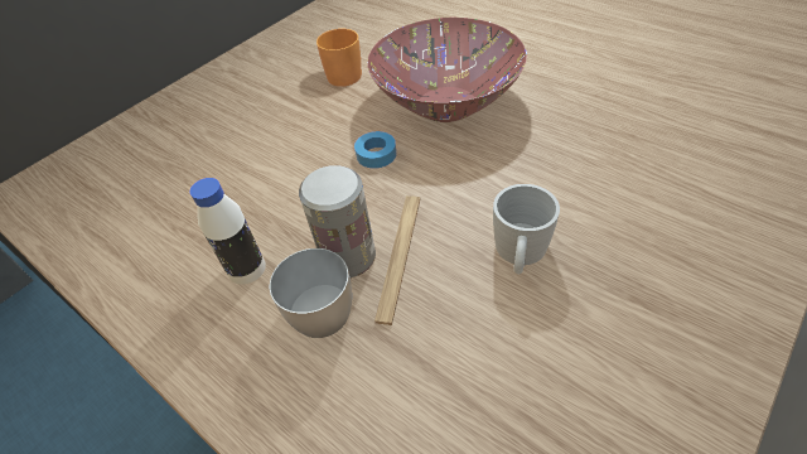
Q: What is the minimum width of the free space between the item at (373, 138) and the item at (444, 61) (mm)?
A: About 43 millimeters
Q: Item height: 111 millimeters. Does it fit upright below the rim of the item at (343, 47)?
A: No
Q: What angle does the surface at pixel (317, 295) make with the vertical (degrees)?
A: About 90 degrees
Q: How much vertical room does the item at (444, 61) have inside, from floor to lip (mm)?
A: About 82 millimeters
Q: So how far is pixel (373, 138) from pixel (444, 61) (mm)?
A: About 200 millimeters
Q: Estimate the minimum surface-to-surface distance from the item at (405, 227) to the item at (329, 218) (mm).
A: About 18 millimeters
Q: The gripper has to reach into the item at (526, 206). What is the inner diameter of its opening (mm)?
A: About 63 millimeters
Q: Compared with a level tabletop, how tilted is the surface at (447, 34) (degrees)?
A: About 55 degrees
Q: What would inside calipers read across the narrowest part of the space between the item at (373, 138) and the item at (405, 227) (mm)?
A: About 72 millimeters
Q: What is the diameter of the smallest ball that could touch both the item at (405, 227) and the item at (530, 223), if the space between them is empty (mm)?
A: About 99 millimeters
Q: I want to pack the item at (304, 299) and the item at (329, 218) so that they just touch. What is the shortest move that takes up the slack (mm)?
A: About 7 millimeters
